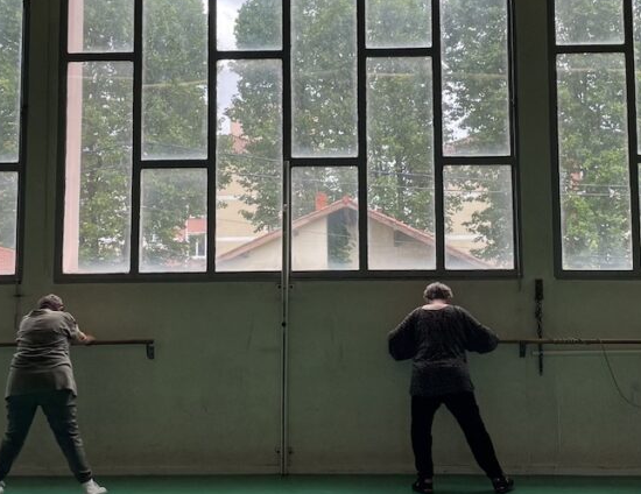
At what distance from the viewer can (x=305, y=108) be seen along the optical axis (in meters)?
6.80

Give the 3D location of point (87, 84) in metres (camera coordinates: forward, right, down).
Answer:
(6.87, -1.78, -1.24)

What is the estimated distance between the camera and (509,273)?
6.62 meters

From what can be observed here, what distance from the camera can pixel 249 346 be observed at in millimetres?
6639

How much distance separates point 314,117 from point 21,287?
8.23 feet

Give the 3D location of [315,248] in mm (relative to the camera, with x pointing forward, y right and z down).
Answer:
(6744, -40, 11)

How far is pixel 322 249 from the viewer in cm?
674

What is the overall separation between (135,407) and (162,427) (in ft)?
0.79

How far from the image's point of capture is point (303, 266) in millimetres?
6732

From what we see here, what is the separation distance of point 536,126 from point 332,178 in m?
1.54

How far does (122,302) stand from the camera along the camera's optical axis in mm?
6695

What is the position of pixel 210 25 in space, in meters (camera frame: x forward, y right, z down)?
(6.84, -0.84, -1.69)

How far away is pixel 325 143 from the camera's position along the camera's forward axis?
678 cm

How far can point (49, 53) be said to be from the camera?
6.84 meters

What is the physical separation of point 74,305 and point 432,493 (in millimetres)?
2879

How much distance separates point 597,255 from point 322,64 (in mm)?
2461

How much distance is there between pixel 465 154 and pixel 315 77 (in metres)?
1.26

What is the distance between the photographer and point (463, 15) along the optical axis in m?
6.79
